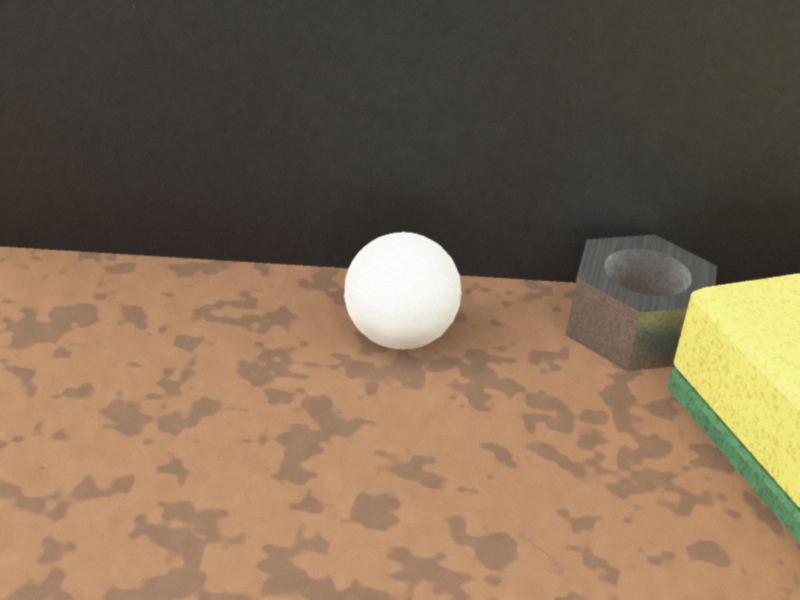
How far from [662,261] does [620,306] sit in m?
0.027

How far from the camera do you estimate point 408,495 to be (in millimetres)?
261

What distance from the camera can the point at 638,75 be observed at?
0.301 m

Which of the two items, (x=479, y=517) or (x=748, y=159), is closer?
(x=479, y=517)

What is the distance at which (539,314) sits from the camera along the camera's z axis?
320mm

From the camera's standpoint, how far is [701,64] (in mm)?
300

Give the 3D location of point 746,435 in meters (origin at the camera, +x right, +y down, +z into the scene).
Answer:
(0.073, 0.028, 0.270)

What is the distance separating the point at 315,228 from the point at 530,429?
0.260 ft

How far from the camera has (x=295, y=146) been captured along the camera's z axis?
31.0 cm

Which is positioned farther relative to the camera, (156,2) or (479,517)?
(156,2)

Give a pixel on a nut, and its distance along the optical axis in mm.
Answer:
(631, 315), 296 mm

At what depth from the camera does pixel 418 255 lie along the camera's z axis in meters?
0.288

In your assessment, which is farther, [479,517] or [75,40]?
[75,40]

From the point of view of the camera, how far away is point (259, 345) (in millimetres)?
299

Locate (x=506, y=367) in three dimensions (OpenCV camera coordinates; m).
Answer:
(0.025, 0.016, 0.300)

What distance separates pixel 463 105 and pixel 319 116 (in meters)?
0.034

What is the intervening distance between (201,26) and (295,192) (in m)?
0.047

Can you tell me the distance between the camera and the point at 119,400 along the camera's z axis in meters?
0.278
